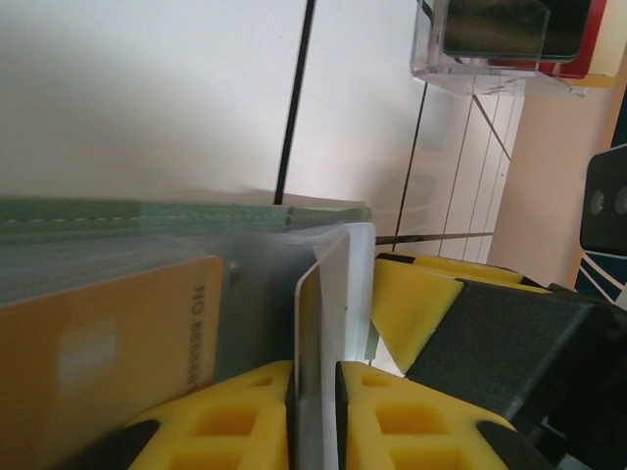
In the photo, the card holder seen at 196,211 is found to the left of the gripper.
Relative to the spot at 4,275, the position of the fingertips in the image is lower.
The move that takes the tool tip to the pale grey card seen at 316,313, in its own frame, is 0.0 in left, 0.4 in up and 0.5 in forward.
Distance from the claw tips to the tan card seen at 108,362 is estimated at 2.0 in.
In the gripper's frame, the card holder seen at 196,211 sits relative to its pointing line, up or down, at 1.6 in up.
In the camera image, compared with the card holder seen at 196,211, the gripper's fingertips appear lower.
